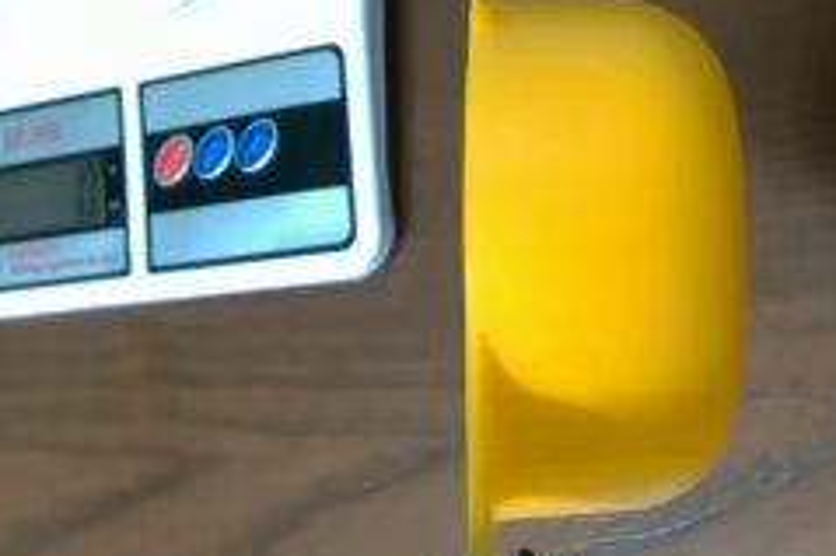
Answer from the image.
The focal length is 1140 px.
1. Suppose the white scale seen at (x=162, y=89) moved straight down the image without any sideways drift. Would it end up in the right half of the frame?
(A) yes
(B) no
(B) no
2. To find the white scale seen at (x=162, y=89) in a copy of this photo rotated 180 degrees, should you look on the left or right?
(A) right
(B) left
(A) right
